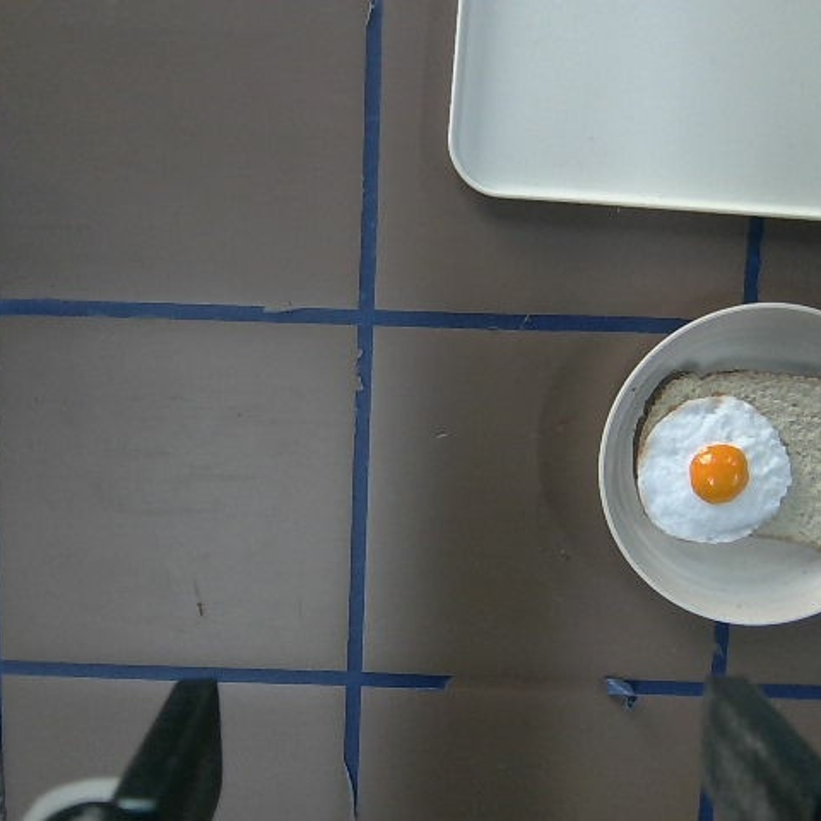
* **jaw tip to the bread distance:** 0.41 meters.
